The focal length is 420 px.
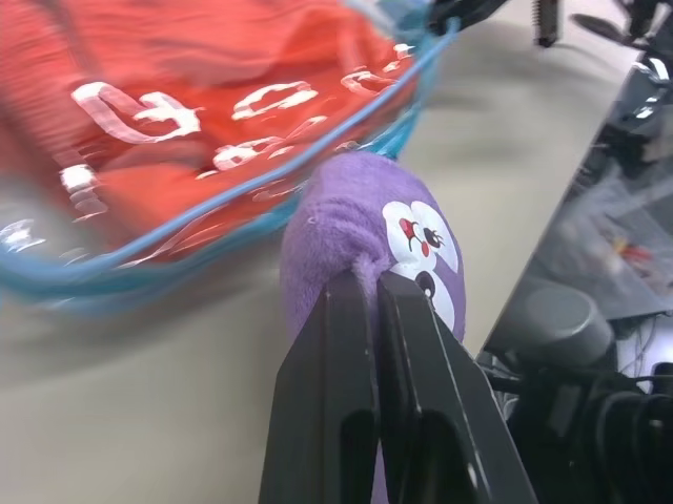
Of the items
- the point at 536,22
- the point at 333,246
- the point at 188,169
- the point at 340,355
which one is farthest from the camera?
the point at 536,22

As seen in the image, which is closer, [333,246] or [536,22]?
[333,246]

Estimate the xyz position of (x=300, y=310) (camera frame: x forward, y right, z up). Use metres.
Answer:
(0.100, -0.008, -0.014)

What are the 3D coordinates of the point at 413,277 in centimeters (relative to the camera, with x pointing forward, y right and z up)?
(10.8, 2.0, -0.6)

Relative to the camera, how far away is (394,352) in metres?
0.07

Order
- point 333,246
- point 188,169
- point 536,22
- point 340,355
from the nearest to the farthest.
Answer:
point 340,355 → point 333,246 → point 188,169 → point 536,22

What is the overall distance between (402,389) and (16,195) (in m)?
0.18

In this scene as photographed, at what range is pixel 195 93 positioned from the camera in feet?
0.65

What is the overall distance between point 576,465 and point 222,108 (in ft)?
1.15

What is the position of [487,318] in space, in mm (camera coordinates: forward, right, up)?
(233, 86, -36)

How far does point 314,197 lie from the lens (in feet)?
0.36

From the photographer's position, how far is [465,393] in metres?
0.06

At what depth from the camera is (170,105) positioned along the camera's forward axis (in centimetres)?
18.7

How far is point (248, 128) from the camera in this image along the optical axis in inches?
7.70

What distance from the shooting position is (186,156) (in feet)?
0.57

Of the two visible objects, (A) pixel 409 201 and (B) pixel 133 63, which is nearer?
(A) pixel 409 201

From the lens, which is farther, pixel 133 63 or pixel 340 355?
pixel 133 63

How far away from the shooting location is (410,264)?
0.11 meters

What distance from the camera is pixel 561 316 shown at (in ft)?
1.45

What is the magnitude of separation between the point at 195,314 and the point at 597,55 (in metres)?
0.45

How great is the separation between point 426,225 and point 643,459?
0.977ft

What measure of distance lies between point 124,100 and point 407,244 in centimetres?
14.5
